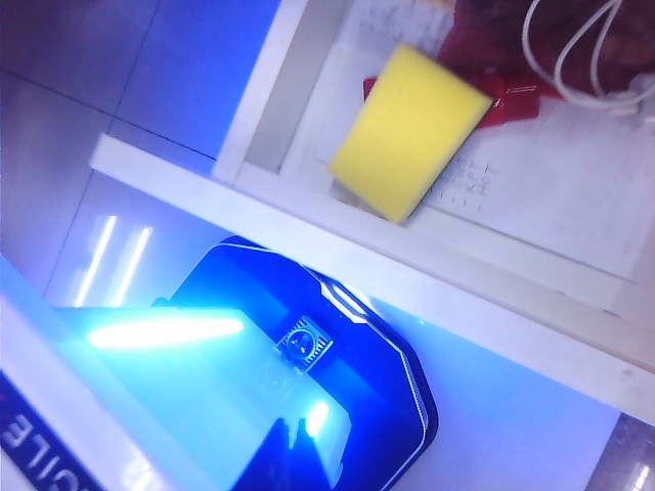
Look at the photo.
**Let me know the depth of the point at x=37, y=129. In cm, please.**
Estimated at 115.0 cm.

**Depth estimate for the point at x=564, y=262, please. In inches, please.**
12.9 in or so.

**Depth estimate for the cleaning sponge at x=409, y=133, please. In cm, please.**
That's 31.1 cm.

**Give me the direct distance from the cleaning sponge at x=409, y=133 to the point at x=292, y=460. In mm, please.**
That's roughly 258 mm.

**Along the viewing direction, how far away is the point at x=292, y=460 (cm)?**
It's about 8.7 cm away.

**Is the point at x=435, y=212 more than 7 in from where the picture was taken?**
yes

